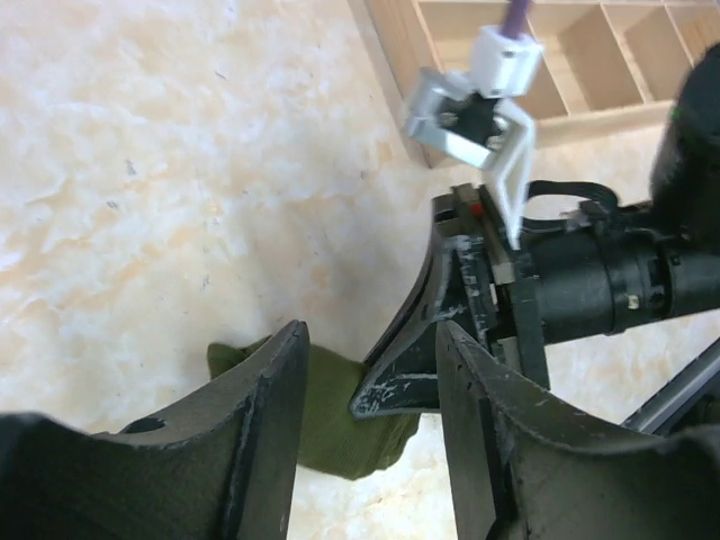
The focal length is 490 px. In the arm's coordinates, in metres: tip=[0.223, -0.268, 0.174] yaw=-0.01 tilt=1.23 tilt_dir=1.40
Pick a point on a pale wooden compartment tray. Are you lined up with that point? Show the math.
Pale wooden compartment tray: pixel (630, 83)
Going straight down, the gripper lands at: (259, 381)
Offset right in the image ≈ 0.310 m
Offset up in the image ≈ 0.280 m
Image right, in the arm's axes = (cos(yaw), sin(yaw)) = (cos(-0.01), sin(-0.01)) = (1.000, -0.010)
Image up, in the arm's axes = (-sin(yaw), cos(yaw)) = (0.010, 1.000)
Move = offset right × image right + offset up × image up = 0.310 × (1.000, -0.010) + 0.280 × (0.010, 1.000) = (0.313, 0.277) m
Target = tip + move = (0.223, -0.268) + (0.313, 0.277) = (0.536, 0.009) m
Distance to move = √(0.313² + 0.277²) = 0.418 m
Lined up (within 0.02 m)? 0.418 ≥ 0.02, so no
